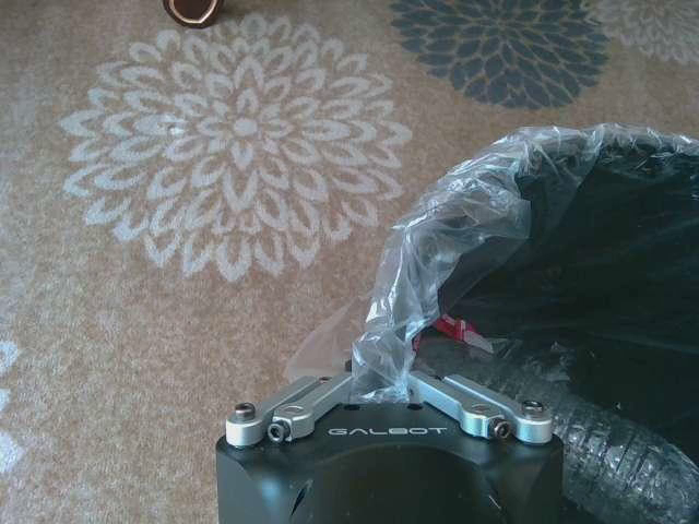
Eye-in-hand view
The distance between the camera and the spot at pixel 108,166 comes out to 20.9 in.
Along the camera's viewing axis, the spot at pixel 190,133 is 22.3 in out.
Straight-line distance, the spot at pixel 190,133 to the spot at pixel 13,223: 9.0 in.
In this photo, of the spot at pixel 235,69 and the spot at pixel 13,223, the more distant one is the spot at pixel 235,69.
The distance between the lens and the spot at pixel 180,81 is 23.5 in.
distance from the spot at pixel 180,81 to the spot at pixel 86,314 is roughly 13.6 in
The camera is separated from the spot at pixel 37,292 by 18.2 in.
